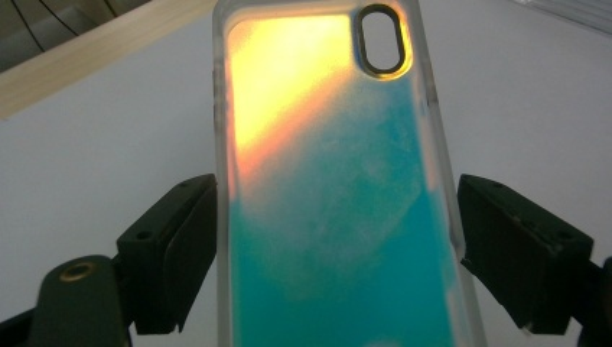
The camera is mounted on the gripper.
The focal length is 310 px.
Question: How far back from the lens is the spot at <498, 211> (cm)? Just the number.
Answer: 7.4

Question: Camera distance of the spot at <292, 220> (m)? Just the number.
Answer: 0.084

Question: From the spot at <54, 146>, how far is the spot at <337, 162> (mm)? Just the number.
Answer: 223

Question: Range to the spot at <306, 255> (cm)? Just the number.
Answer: 8.3

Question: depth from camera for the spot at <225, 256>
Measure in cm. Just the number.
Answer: 8.3

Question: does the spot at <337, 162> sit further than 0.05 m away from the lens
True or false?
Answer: true

